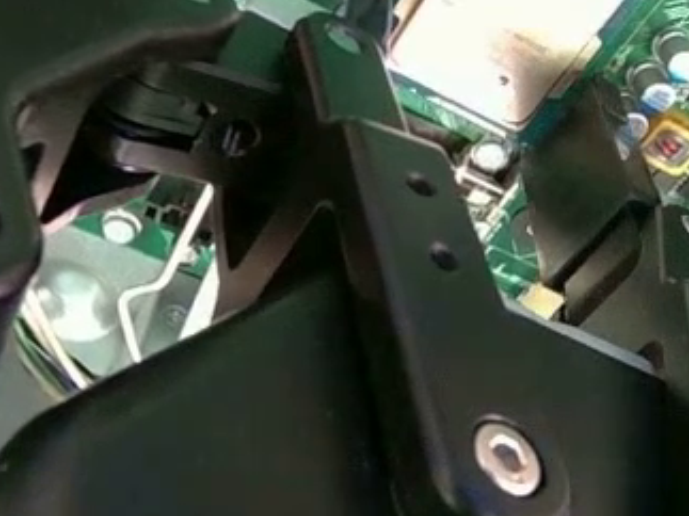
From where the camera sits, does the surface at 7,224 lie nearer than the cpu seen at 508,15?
Yep.
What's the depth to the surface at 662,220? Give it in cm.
11.8
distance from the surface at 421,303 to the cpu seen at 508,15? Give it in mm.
79
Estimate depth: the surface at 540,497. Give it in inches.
2.6
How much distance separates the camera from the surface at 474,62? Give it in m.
0.145
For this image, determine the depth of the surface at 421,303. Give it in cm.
7.7
